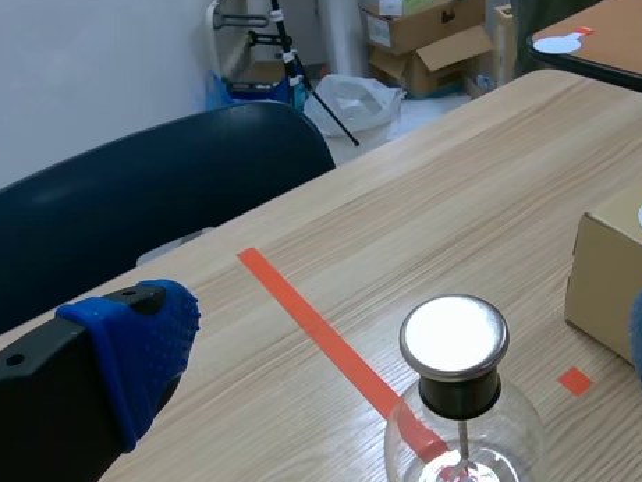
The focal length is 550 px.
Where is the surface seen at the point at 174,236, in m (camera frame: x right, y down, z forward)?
(-0.175, -0.005, 0.679)

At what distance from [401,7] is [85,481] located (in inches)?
85.64

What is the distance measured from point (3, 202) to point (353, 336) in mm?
414

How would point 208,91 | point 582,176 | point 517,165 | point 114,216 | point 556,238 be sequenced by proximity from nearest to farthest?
1. point 556,238
2. point 582,176
3. point 517,165
4. point 114,216
5. point 208,91

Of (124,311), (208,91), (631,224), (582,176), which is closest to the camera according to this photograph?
(124,311)

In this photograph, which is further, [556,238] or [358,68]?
[358,68]

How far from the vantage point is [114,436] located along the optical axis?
0.093 m

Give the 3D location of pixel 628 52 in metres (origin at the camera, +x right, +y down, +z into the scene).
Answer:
(0.438, -0.270, 0.758)

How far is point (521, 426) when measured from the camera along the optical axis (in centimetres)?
26.9

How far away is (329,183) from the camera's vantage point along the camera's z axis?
25.38 inches

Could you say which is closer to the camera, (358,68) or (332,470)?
(332,470)

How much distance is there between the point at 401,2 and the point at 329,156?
1.569 metres

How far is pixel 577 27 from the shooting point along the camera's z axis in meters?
0.857

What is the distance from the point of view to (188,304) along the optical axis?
11.2cm

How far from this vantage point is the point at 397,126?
217.4 cm

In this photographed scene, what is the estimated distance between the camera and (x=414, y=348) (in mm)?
239

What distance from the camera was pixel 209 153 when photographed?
0.670 meters

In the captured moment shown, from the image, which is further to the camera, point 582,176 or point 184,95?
point 184,95

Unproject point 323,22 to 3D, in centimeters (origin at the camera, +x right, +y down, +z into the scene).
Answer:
(1.7, -90.1, 233.7)

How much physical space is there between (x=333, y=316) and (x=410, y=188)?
198 millimetres

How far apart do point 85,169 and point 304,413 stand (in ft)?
1.346

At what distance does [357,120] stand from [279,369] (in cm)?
175.8

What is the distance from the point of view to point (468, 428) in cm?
25.8
